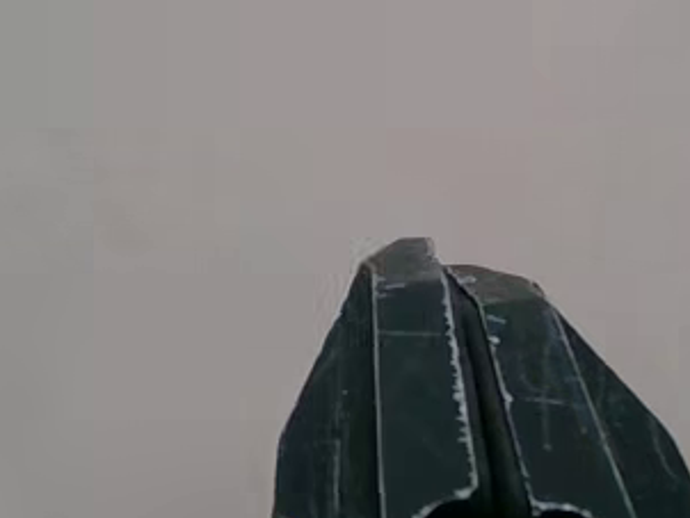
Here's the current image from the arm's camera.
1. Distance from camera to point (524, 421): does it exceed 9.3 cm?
No.
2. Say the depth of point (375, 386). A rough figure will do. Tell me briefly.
Approximately 7 cm.
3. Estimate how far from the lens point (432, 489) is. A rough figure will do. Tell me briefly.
About 6 cm from the camera.
